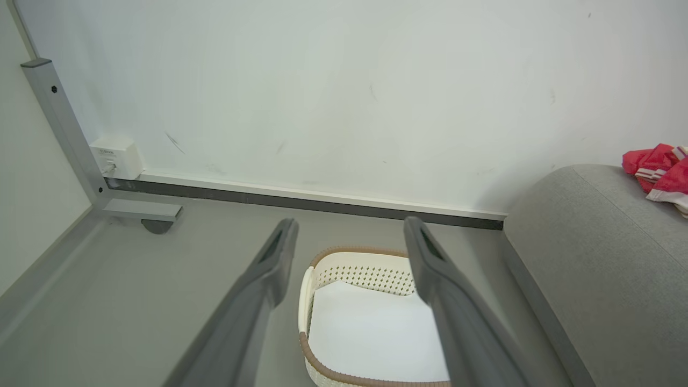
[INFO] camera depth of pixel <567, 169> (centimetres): 58.4
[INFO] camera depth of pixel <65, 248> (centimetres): 53.1
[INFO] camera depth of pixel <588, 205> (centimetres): 50.2
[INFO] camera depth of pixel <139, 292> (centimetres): 53.2
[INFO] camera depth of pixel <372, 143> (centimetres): 67.7
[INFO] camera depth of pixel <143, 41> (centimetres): 51.6
